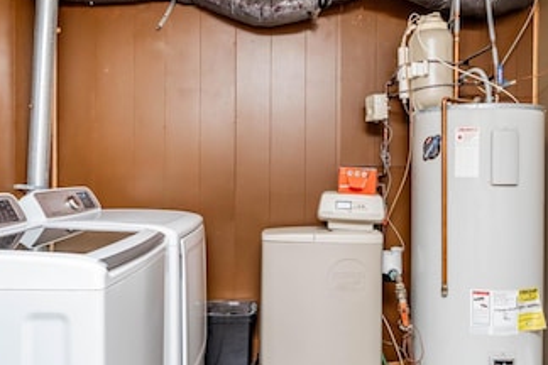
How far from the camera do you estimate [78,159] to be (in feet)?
9.79

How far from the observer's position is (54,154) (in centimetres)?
297

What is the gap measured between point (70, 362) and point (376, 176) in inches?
76.3

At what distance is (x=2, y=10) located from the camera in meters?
2.38

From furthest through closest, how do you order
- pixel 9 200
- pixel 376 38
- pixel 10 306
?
1. pixel 376 38
2. pixel 9 200
3. pixel 10 306

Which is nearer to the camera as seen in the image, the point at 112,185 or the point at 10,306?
the point at 10,306

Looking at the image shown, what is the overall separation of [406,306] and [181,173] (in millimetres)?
1385

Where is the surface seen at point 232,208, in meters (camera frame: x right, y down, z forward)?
(-0.23, 0.14, 2.97)

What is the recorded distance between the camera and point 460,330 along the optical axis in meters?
2.28

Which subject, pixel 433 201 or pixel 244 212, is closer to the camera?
pixel 433 201

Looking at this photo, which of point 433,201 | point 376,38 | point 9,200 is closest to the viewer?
point 9,200

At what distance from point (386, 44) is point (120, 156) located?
5.26 ft

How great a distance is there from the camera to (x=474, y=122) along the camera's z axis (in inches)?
87.7

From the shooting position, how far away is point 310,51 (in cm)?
293

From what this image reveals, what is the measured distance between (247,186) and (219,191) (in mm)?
163

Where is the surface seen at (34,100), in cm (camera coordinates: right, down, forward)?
(-116, -40, 255)

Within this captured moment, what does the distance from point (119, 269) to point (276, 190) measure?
167cm

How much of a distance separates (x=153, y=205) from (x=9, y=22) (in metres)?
1.16

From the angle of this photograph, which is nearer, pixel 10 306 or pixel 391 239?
pixel 10 306

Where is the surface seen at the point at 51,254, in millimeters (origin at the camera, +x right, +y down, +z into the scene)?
(-542, 174, 1293)

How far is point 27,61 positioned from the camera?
2.66 metres

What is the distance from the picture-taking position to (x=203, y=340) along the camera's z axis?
2.52 meters

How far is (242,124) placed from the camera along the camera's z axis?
295 cm
